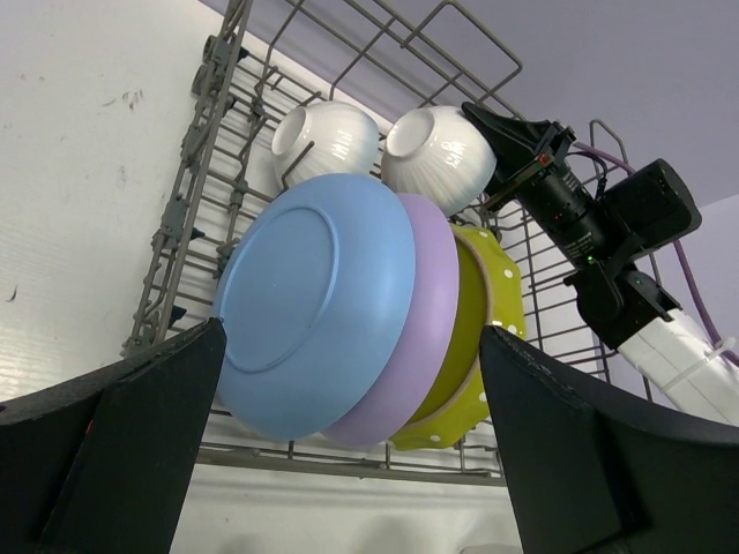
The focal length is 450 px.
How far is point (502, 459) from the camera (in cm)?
12.5
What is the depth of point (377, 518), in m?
0.462
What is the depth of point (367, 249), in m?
0.272
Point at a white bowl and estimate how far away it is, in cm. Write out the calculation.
Pixel: (437, 158)
Edges: (390, 132), (489, 180)
Size in pixels = sqrt((489 - 390)**2 + (180 - 132)**2) = 110 px
True size ~ 10.4 cm
Depth = focal length * true size / size in pixels = 450 * 10.4 / 110 = 42.5 cm
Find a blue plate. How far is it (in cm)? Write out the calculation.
Pixel: (314, 294)
Edges: (250, 427), (374, 179)
Size in pixels = sqrt((374 - 250)**2 + (427 - 179)**2) = 277 px
True size ~ 18.3 cm
Depth = focal length * true size / size in pixels = 450 * 18.3 / 277 = 29.7 cm
